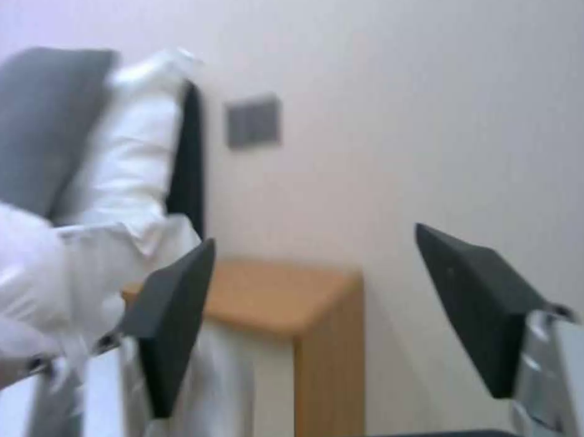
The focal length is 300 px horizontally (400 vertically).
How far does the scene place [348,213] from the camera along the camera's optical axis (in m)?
0.720

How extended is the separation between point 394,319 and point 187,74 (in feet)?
2.364

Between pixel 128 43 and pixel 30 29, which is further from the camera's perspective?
pixel 30 29

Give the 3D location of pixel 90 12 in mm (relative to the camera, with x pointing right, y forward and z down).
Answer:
(-784, 1170, -602)

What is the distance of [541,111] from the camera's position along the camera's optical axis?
1.749 feet

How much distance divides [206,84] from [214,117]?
0.081 metres

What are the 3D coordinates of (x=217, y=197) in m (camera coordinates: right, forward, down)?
(-0.223, 0.911, -0.047)

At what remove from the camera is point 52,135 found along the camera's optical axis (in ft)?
2.141

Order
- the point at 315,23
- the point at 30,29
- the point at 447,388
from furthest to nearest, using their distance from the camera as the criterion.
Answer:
the point at 30,29
the point at 315,23
the point at 447,388

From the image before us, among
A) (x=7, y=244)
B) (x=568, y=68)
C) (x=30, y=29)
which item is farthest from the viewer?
(x=30, y=29)

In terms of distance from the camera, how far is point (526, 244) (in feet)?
1.812

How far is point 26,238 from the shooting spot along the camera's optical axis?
0.478 meters

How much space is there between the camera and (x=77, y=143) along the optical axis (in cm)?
72.8

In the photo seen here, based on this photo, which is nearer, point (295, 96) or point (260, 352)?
point (260, 352)

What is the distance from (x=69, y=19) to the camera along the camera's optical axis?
1242mm

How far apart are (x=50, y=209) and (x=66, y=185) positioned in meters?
0.069

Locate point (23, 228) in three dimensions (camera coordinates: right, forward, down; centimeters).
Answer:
(-44.2, 49.5, 1.3)

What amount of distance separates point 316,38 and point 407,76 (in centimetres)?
23.2

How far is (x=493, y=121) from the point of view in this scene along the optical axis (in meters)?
0.569

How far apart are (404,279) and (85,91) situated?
0.800 m

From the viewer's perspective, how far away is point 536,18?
1.738 ft

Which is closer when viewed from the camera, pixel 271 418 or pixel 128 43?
pixel 271 418

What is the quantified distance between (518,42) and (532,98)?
0.082 metres
